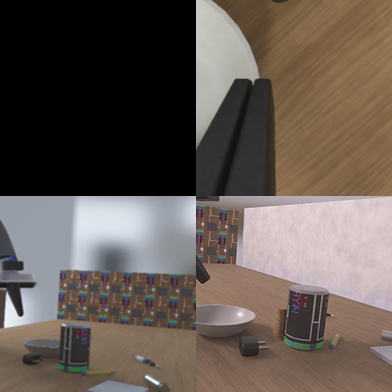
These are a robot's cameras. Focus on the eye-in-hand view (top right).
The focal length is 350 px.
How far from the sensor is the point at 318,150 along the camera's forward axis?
234 mm

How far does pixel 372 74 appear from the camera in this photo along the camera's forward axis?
0.23m

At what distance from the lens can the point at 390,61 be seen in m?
0.22

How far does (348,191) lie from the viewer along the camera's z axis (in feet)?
0.76
